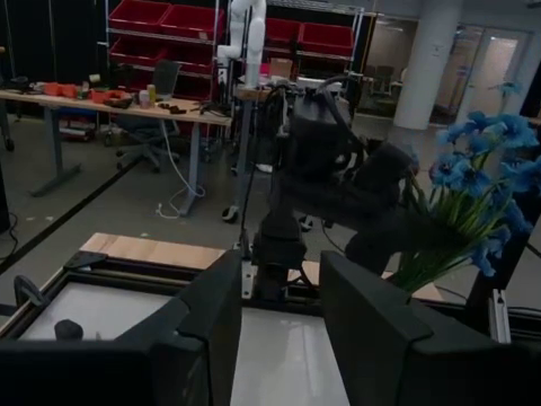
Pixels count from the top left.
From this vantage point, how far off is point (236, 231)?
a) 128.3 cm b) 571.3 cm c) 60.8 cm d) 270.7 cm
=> d
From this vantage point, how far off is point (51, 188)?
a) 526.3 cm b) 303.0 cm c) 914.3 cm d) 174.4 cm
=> b
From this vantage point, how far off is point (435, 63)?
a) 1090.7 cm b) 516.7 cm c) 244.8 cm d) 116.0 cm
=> b
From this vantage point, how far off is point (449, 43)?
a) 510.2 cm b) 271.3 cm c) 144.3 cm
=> a
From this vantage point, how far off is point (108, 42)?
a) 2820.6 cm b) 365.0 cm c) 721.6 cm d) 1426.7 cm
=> b
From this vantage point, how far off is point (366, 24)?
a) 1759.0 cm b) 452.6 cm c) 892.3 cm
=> b
